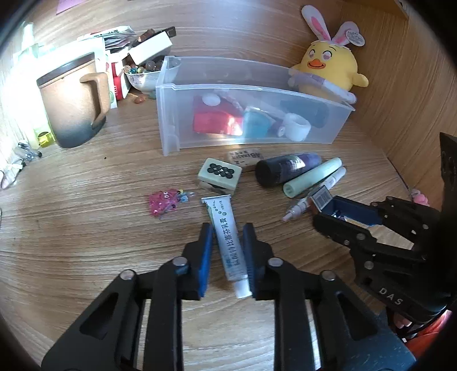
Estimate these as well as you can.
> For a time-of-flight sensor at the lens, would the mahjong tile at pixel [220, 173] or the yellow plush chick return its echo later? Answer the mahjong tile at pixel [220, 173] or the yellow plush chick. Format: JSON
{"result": "the yellow plush chick"}
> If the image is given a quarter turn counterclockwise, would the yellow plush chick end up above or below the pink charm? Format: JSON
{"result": "above"}
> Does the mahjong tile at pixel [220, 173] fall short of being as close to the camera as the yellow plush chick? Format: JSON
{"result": "no"}
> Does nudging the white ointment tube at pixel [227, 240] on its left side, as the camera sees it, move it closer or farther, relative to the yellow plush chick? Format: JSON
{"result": "closer"}
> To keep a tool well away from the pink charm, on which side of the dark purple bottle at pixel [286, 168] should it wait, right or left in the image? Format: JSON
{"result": "right"}
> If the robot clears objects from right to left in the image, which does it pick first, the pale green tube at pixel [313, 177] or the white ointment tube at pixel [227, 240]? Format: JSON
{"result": "the pale green tube"}
